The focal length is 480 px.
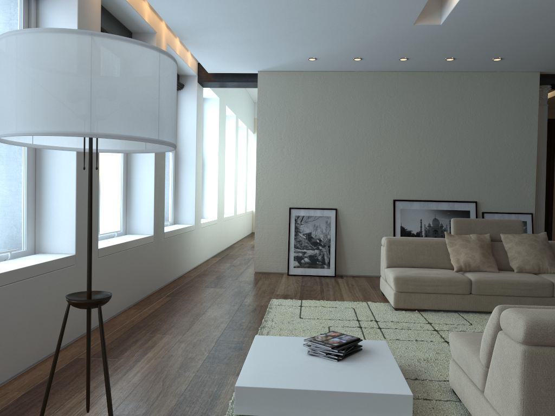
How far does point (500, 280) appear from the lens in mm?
4784

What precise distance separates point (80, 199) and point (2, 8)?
1444 mm

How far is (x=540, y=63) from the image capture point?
21.1 feet

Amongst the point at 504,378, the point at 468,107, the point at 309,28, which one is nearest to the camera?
the point at 504,378

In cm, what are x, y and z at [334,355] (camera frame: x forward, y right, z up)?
(288, 34, -88)

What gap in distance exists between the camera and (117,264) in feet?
14.9

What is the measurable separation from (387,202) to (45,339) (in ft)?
16.3

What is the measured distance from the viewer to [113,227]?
524 centimetres

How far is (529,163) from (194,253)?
5120mm

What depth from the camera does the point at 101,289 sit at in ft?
13.7

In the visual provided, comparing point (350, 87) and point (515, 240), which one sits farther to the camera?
point (350, 87)

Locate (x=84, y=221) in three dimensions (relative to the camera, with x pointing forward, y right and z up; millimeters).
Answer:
(3864, -1549, -111)

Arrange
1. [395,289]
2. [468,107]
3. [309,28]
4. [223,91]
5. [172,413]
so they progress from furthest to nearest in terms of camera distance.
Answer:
[223,91]
[468,107]
[309,28]
[395,289]
[172,413]

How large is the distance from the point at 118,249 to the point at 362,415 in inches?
116

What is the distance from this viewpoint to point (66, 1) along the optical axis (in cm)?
368

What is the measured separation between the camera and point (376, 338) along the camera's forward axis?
392 cm

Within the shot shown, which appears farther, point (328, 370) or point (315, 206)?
point (315, 206)

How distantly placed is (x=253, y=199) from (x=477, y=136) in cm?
860

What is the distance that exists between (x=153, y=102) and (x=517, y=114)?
6.42 m

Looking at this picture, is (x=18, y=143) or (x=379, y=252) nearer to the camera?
(x=18, y=143)

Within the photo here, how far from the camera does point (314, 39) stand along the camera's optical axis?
563cm

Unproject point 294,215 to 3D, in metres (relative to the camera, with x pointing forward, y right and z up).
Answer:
(7.08, 0.25, -0.11)

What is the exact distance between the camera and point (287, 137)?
7098 mm
